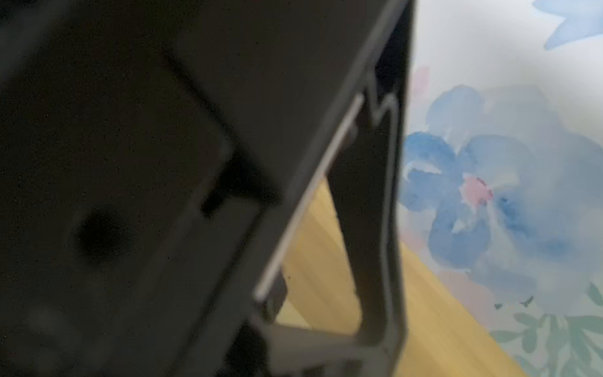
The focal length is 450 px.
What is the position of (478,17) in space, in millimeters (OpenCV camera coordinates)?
(124, -118, 347)

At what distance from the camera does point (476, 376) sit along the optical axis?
0.209 metres

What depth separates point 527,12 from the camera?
0.331m

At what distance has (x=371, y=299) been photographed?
10.1 cm

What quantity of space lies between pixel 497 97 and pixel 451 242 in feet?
0.365

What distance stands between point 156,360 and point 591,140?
0.352 metres

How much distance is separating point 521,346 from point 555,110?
0.531 ft

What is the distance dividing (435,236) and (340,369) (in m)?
0.327

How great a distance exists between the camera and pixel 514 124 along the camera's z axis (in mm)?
351

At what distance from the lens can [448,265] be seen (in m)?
0.398

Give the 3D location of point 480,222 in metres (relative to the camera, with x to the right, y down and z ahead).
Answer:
(0.129, 0.021, 0.378)

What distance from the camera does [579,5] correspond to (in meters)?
0.316

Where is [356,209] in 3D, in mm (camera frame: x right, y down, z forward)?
(9, 3, 88)

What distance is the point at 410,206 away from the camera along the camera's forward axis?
40.6 centimetres

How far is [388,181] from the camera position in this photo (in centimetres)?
8.1

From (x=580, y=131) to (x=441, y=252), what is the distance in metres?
0.127

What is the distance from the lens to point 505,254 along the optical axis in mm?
373
